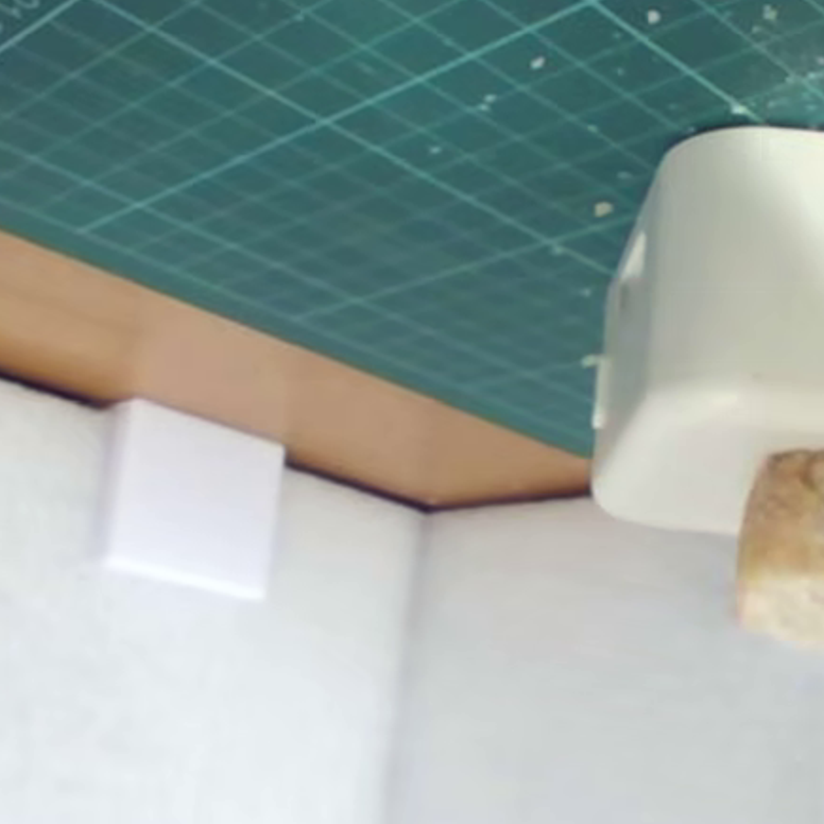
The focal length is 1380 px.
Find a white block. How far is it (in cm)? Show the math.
Pixel: (189, 499)
Endpoints: (174, 581), (203, 421)
Size in the image = sqrt((203 - 174)^2 + (581 - 421)^2) = 163 px
Physical size: about 6.4 cm
Depth = focal length * physical size / size in the image = 1380 * 6.4 / 163 = 54.2 cm
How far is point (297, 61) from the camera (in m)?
0.278
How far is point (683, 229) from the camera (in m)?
0.282
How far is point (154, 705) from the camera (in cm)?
54.1
